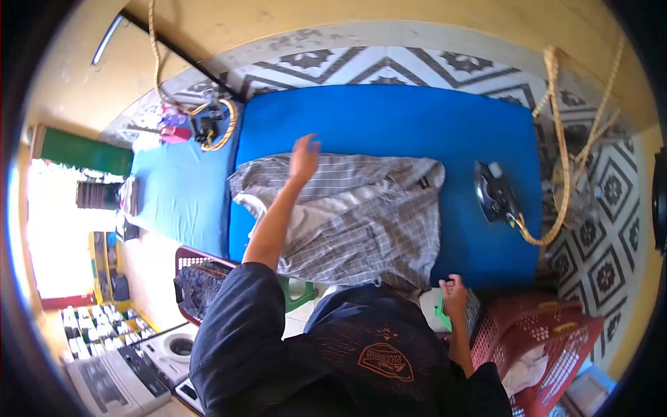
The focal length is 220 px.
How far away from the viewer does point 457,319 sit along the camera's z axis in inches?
16.72

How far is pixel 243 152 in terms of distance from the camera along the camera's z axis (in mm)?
784

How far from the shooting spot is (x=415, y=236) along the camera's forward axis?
61.9cm

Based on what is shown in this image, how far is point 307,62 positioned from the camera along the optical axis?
577 mm

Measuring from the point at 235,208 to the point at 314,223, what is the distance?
31.8 centimetres

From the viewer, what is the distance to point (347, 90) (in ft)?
2.46

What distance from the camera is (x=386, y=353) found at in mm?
236

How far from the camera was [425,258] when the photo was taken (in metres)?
0.59

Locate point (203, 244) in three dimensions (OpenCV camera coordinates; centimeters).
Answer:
(-60.3, 18.4, 77.4)

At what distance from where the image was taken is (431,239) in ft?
1.96

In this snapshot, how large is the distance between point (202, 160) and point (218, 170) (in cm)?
12.9

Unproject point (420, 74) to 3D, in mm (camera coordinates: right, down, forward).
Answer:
(253, -413, 573)

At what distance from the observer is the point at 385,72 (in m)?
0.61

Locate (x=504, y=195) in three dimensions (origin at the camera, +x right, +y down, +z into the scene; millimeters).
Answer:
(502, -19, 527)

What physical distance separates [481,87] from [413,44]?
0.32 metres

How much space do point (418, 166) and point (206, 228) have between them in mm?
857
